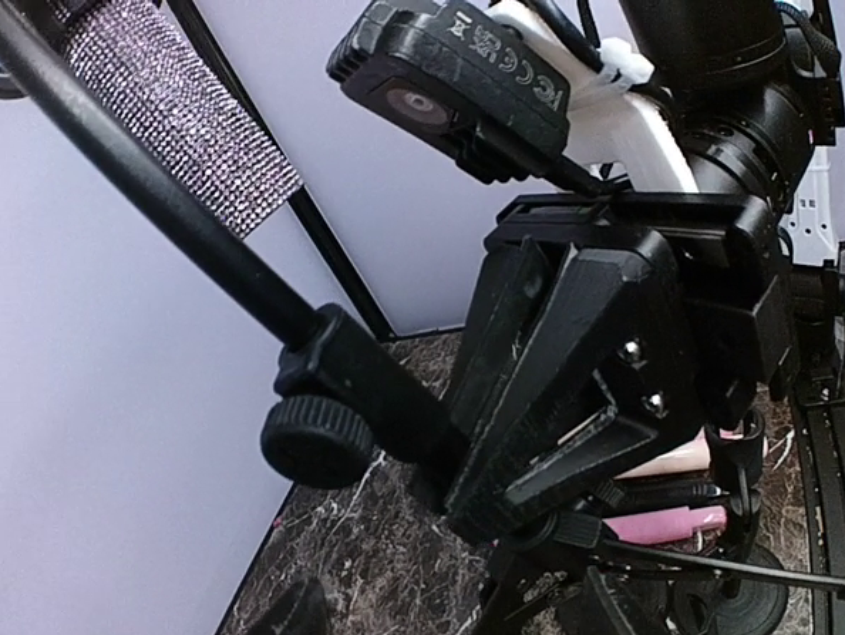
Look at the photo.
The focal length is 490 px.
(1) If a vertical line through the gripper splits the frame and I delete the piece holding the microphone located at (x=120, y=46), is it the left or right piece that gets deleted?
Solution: left
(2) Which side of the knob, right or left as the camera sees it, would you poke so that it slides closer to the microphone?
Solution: right
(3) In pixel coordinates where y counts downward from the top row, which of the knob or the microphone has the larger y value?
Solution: the knob
